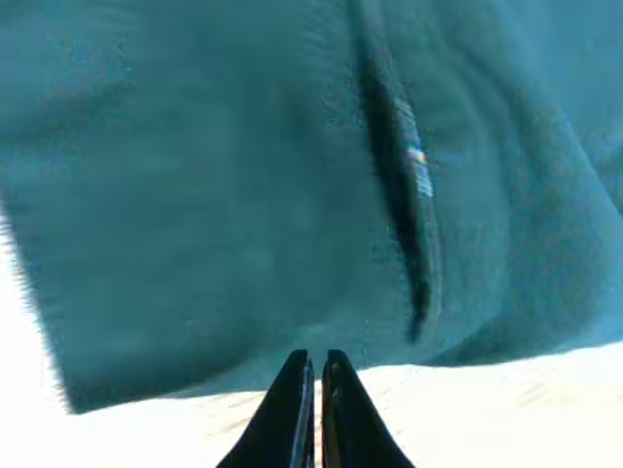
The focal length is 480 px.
what correction lines the end effector up with the shorts near (291, 161)? horizontal and vertical
I need it in mm. -> 8 to the left, then 24 up
fingertips to the shorts near (291, 161), forward component along the gripper's axis only? I need it in mm. Number only. -> 57
